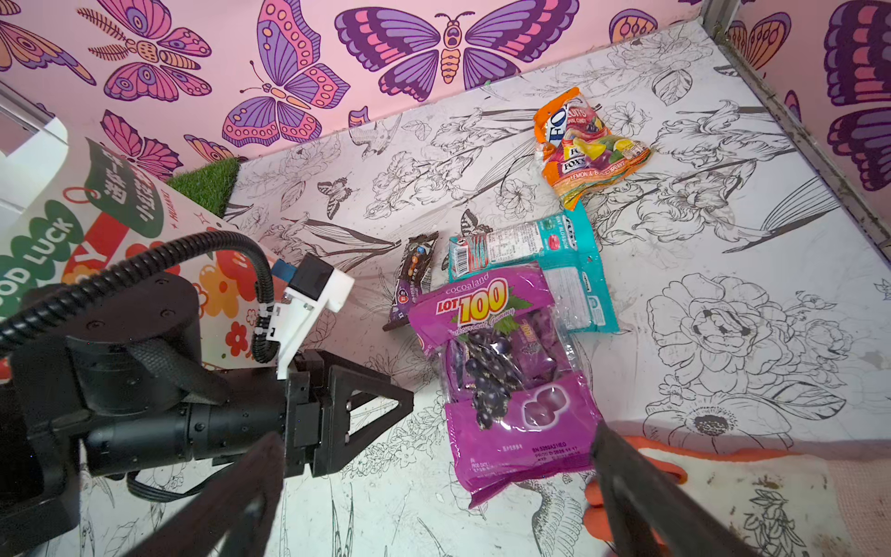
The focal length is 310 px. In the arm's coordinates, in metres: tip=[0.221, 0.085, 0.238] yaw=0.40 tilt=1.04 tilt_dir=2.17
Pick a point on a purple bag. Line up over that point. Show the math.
Purple bag: at (506, 386)
Where the gripper would land: (516, 466)
Gap right in the image ≈ 0.002 m
Gap up in the image ≈ 0.051 m
Image right, in the arm's axes = (cos(yaw), sin(yaw)) = (cos(0.40), sin(0.40)) = (0.921, 0.389)
Image up, in the arm's axes = (-sin(yaw), cos(yaw)) = (-0.389, 0.921)
Move = gap right × image right + gap up × image up = 0.002 × (0.921, 0.389) + 0.051 × (-0.389, 0.921) = (-0.018, 0.048) m
New position = tip + move = (0.221, 0.085) + (-0.018, 0.048) = (0.203, 0.133) m
Length of the move = √((-0.018)² + 0.048²) = 0.051 m
Lined up to begin with (within 0.02 m)? 0.051 ≥ 0.02, so no
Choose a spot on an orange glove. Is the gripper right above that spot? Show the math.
Orange glove: at (722, 463)
Where the gripper would land: (516, 466)
Gap right in the image ≈ 0.143 m
Gap up in the image ≈ 0.002 m
Image right, in the arm's axes = (cos(yaw), sin(yaw)) = (cos(0.40), sin(0.40)) = (0.921, 0.389)
Image up, in the arm's axes = (-sin(yaw), cos(yaw)) = (-0.389, 0.921)
Move = gap right × image right + gap up × image up = 0.143 × (0.921, 0.389) + 0.002 × (-0.389, 0.921) = (0.131, 0.057) m
New position = tip + move = (0.221, 0.085) + (0.131, 0.057) = (0.352, 0.142) m
Length of the move = √(0.131² + 0.057²) = 0.143 m
Lined up (within 0.02 m)? 0.143 ≥ 0.02, so no
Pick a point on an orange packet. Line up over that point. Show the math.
Orange packet: at (588, 150)
Where the gripper would land: (516, 466)
Gap right in the image ≈ 0.118 m
Gap up in the image ≈ 0.293 m
Image right, in the arm's axes = (cos(yaw), sin(yaw)) = (cos(0.40), sin(0.40)) = (0.921, 0.389)
Image up, in the arm's axes = (-sin(yaw), cos(yaw)) = (-0.389, 0.921)
Move = gap right × image right + gap up × image up = 0.118 × (0.921, 0.389) + 0.293 × (-0.389, 0.921) = (-0.005, 0.316) m
New position = tip + move = (0.221, 0.085) + (-0.005, 0.316) = (0.216, 0.401) m
Length of the move = √((-0.005)² + 0.316²) = 0.316 m
Lined up to begin with (within 0.02 m)? 0.316 ≥ 0.02, so no
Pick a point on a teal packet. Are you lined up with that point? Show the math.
Teal packet: at (573, 270)
Where the gripper would land: (516, 466)
Gap right in the image ≈ 0.077 m
Gap up in the image ≈ 0.163 m
Image right, in the arm's axes = (cos(yaw), sin(yaw)) = (cos(0.40), sin(0.40)) = (0.921, 0.389)
Image up, in the arm's axes = (-sin(yaw), cos(yaw)) = (-0.389, 0.921)
Move = gap right × image right + gap up × image up = 0.077 × (0.921, 0.389) + 0.163 × (-0.389, 0.921) = (0.008, 0.180) m
New position = tip + move = (0.221, 0.085) + (0.008, 0.180) = (0.229, 0.265) m
Length of the move = √(0.008² + 0.180²) = 0.180 m
Lined up (within 0.02 m)? 0.180 ≥ 0.02, so no
